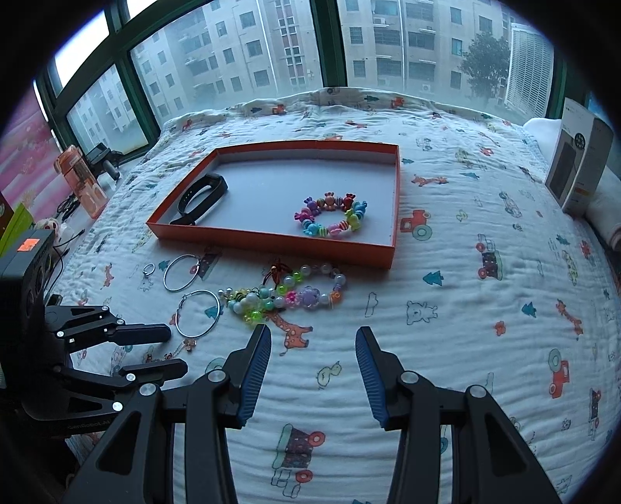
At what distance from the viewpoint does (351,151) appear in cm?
30.1

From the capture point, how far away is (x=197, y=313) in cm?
19.9

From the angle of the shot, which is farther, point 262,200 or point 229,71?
point 229,71

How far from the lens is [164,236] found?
26.6 cm

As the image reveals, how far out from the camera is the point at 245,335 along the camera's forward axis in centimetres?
18.1

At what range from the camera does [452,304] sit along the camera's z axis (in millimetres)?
169

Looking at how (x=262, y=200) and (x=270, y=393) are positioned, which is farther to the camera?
(x=262, y=200)

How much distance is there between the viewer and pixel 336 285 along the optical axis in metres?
0.192

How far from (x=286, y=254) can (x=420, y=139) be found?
31.4cm

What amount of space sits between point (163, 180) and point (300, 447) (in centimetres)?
49.4

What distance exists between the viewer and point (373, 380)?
0.269 ft

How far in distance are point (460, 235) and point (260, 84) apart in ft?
1.901

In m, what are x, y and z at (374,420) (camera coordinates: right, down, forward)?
(0.041, 0.099, 0.129)

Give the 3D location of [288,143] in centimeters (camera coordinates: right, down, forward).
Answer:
(-3.4, -18.6, 32.1)

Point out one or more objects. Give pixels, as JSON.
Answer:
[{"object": "beaded bracelets", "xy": [287, 295]}, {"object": "grey-and-white box", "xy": [578, 163]}, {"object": "orange bottle", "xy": [81, 182]}]

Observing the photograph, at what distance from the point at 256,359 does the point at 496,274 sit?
8.50 inches

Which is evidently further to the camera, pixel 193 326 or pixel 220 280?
pixel 220 280

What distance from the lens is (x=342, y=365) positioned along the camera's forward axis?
157mm
